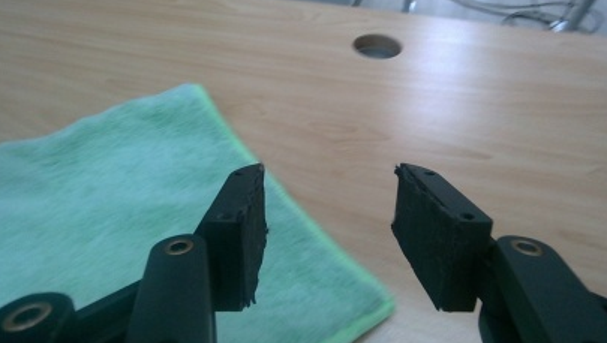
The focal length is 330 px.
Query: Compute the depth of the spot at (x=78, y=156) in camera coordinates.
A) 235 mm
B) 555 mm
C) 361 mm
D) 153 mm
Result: A
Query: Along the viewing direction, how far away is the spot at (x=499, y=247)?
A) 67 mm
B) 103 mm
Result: A
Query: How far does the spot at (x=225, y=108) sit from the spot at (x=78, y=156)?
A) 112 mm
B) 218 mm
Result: A
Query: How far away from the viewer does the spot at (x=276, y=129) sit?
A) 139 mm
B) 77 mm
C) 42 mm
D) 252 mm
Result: D
